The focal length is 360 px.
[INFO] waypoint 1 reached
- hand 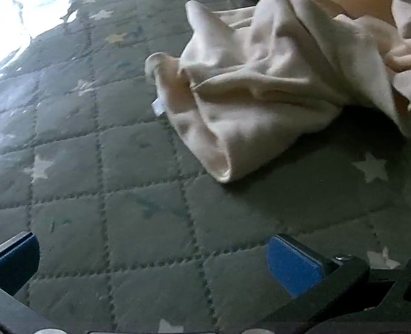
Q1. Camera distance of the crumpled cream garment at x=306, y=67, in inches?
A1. approx. 8.5 inches

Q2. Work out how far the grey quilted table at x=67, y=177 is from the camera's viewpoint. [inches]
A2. approx. 8.6 inches

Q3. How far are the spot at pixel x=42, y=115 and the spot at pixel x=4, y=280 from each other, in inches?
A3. approx. 7.5 inches

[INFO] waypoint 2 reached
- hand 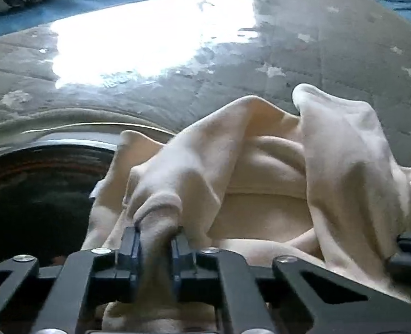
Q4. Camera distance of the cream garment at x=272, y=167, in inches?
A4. approx. 8.1 inches

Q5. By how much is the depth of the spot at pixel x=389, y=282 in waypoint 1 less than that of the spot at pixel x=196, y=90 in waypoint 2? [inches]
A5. 8.2 inches

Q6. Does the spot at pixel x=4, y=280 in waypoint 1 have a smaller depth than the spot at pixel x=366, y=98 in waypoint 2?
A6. yes

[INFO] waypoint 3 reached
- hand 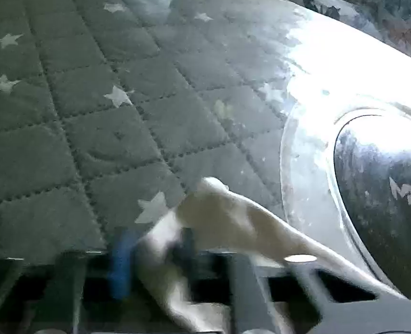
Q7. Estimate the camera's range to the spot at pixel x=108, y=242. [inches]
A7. approx. 7.0 inches

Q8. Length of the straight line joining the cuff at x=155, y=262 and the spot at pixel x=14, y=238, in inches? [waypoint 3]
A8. approx. 3.0 inches

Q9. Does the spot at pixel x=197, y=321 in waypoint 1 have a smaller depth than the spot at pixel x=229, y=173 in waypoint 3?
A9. yes

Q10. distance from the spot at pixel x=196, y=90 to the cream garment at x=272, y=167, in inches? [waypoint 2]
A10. approx. 4.6 inches

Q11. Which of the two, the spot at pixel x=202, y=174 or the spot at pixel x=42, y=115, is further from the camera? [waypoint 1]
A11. the spot at pixel x=42, y=115

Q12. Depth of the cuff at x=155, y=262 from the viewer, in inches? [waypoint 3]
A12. approx. 6.1 inches

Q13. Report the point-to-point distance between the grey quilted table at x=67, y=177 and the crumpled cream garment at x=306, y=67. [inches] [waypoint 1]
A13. approx. 6.7 inches

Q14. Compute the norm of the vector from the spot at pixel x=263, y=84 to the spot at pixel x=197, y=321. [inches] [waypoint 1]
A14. approx. 5.4 inches

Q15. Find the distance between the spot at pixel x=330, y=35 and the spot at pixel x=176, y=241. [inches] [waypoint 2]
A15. approx. 14.0 inches

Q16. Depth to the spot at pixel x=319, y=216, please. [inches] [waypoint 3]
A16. approx. 9.2 inches

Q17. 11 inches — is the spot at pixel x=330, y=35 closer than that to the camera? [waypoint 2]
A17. no

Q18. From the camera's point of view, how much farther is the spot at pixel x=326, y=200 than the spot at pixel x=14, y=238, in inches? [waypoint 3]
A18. approx. 3.2 inches

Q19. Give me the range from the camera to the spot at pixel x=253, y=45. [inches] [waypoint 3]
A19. approx. 14.7 inches

